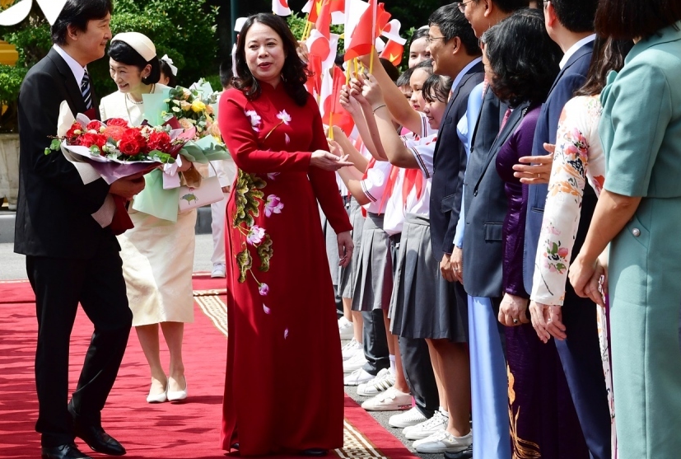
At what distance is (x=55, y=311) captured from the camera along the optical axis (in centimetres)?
986

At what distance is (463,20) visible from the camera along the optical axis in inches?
390

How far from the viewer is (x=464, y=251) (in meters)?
8.56

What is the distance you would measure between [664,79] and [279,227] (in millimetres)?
4285

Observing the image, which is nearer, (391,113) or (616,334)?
(616,334)

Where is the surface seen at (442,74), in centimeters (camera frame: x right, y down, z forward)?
(44, -67, 1042)

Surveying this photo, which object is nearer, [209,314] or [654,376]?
[654,376]

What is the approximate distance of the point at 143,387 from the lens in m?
13.3

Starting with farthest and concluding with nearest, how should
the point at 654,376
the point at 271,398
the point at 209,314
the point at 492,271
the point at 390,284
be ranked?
the point at 209,314, the point at 390,284, the point at 271,398, the point at 492,271, the point at 654,376

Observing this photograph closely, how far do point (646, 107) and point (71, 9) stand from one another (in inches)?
175

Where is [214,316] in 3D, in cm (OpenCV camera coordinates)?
(-93, 64, 1773)

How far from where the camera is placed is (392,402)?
12.0 m

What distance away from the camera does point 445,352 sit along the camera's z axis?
10437 millimetres

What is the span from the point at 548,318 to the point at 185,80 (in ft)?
107

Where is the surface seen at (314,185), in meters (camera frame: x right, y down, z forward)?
(-0.12, -0.19, 10.73)

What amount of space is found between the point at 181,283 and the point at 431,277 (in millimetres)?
2546

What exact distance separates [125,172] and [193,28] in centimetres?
2672

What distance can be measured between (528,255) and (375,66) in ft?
11.1

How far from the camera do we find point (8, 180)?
103ft

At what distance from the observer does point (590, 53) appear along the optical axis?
23.8 feet

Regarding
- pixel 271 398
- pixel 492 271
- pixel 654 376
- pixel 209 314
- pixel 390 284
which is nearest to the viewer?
pixel 654 376

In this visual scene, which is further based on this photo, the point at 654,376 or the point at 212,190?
the point at 212,190

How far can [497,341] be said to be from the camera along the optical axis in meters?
8.84
